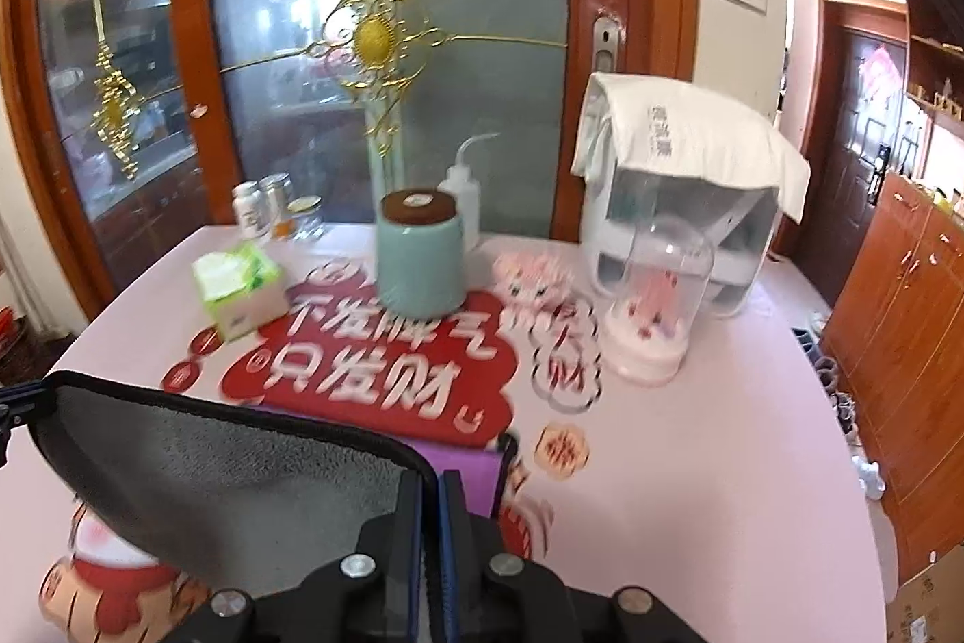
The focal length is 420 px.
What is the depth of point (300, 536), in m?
0.150
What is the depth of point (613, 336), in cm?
42.4
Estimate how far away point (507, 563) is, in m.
0.077
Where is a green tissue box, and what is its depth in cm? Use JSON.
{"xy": [241, 292], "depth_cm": 47.2}
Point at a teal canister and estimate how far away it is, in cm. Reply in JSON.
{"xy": [420, 230], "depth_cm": 42.7}
